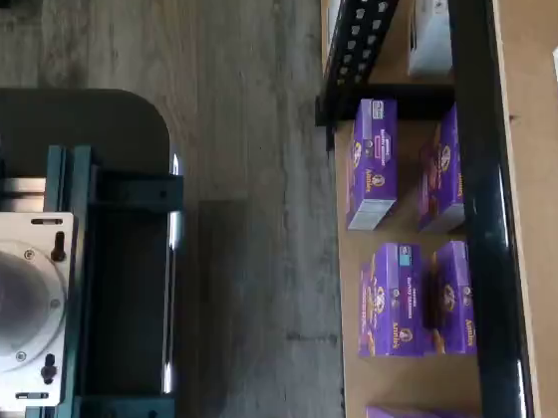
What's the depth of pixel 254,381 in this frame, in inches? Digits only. 38.6
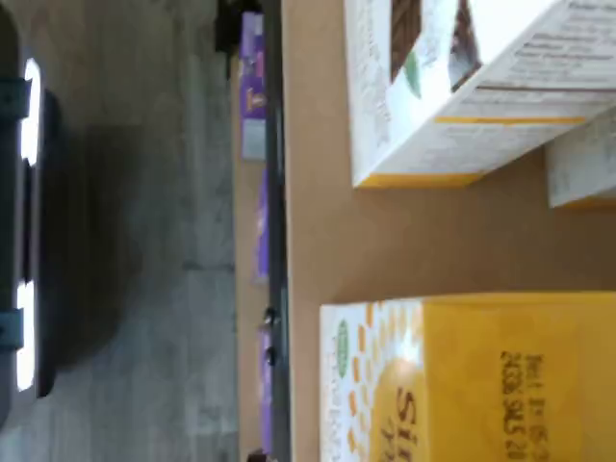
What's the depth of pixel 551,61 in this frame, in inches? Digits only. 5.1
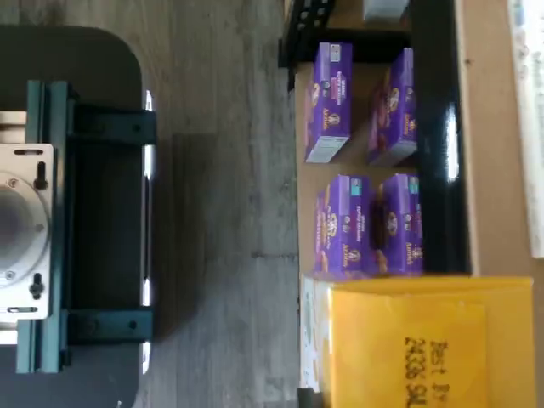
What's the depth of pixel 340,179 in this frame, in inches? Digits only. 29.0
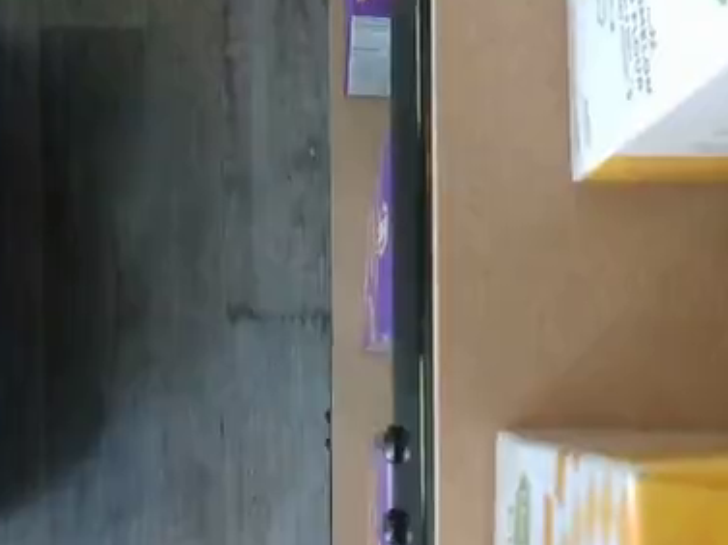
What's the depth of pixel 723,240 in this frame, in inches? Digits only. 9.6
